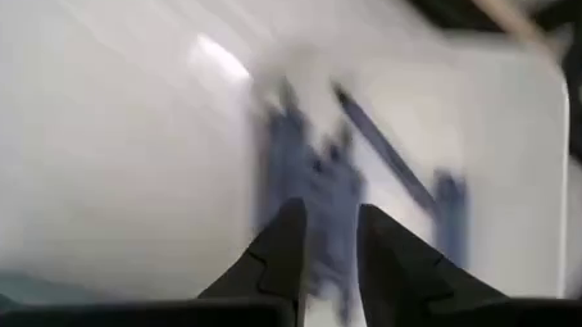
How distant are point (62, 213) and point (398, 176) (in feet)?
0.72

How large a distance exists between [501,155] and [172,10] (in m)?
0.23

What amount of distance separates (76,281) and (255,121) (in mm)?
155

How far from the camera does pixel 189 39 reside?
0.907ft

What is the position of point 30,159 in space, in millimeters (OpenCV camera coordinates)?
(-171, -3, 270)

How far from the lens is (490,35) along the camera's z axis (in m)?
0.27

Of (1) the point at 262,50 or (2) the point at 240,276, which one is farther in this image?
(1) the point at 262,50

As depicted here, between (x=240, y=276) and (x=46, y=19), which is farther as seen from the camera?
(x=46, y=19)

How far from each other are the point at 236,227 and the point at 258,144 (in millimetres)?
57

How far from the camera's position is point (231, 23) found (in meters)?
0.28

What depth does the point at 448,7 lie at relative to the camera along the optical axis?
278 mm

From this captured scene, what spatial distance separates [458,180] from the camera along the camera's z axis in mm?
267

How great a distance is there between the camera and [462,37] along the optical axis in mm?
281

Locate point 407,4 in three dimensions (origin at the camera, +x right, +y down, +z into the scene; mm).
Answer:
(81, -111, 286)

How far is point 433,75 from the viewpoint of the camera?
276 mm

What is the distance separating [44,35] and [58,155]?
0.265 ft

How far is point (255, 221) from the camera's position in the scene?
27.8cm

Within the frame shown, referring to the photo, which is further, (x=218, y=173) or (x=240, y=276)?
(x=218, y=173)

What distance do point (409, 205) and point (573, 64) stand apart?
5.18 inches

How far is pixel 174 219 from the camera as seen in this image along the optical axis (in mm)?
275

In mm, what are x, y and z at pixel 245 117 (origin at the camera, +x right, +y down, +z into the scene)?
(-31, -31, 278)
